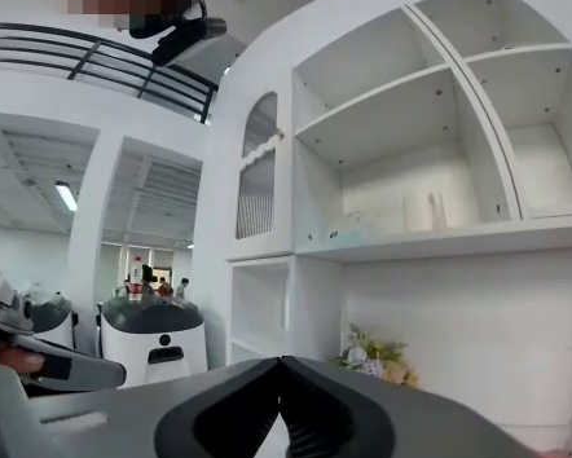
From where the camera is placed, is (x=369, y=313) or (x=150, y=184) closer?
(x=369, y=313)

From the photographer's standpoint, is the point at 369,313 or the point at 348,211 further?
the point at 348,211

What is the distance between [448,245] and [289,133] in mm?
449

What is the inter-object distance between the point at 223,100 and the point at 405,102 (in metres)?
2.02

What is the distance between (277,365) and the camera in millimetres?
88

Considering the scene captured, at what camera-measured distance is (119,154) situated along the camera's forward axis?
1373 mm

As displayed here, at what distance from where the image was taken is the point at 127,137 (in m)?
1.38

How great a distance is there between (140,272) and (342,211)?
3.285 feet

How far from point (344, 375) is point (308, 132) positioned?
538 mm

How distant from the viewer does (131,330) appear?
62.4 centimetres

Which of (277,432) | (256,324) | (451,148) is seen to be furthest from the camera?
(256,324)

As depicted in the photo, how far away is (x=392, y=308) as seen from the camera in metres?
0.46

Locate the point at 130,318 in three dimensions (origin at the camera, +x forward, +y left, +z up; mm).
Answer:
(653, 681, -361)

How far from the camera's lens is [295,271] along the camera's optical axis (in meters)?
0.43

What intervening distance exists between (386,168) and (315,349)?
556 millimetres

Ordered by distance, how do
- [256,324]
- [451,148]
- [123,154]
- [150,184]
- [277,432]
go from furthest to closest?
[150,184] → [123,154] → [256,324] → [451,148] → [277,432]

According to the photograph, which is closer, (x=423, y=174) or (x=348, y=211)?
(x=423, y=174)

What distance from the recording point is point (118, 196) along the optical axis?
2.51 metres

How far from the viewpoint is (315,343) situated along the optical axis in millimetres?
426

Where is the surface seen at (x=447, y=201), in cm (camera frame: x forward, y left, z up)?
(42.6, -40.9, 8.6)

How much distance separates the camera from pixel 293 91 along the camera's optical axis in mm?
555

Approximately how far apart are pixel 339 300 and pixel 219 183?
1213mm

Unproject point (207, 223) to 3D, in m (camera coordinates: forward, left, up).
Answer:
(1.420, 0.584, 0.054)
